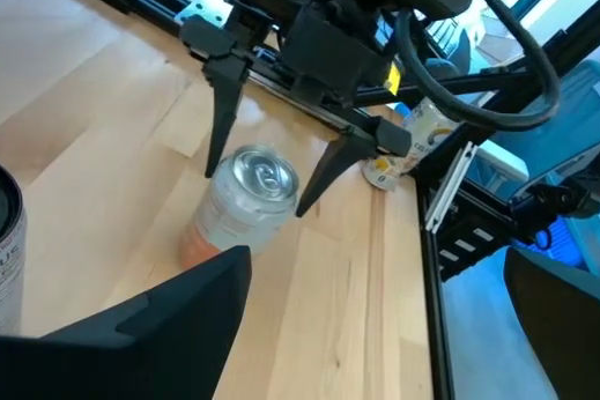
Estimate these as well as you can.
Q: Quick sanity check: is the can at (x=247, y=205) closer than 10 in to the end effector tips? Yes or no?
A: yes
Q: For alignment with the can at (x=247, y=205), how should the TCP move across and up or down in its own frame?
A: 3.0 in left / 1.6 in down
